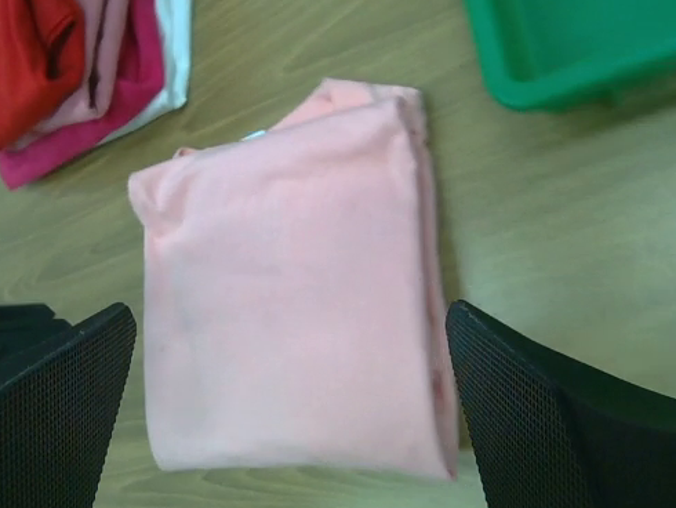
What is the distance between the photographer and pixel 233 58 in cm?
42.5

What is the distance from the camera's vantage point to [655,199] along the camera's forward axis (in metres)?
0.270

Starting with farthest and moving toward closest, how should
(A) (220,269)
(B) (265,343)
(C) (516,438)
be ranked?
(A) (220,269) → (B) (265,343) → (C) (516,438)

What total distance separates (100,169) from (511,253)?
15.34 inches

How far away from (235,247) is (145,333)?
10.6 centimetres

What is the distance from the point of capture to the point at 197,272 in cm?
38.3

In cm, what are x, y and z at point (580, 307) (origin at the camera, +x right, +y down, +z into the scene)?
(12.4, 2.7, 28.4)

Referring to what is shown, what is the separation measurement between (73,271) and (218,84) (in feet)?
0.774

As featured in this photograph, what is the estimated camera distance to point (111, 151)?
499 mm

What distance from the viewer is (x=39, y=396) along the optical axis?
9.6cm

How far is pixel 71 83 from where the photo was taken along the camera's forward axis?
1.218 ft

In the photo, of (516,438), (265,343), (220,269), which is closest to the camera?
(516,438)

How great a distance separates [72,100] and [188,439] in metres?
0.256

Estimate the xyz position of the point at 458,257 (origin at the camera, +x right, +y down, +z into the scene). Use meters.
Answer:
(0.070, 0.002, 0.318)

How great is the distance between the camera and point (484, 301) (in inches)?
12.15

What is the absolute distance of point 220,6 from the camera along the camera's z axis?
43.9 centimetres

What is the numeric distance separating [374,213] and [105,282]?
0.292 m

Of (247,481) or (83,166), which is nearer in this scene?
(247,481)

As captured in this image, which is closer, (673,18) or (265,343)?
(673,18)

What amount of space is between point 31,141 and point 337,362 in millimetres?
370

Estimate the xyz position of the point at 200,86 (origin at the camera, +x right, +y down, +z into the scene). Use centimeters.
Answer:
(-11.5, -14.0, 44.3)

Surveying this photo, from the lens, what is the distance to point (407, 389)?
0.279m

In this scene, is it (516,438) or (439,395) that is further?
(439,395)
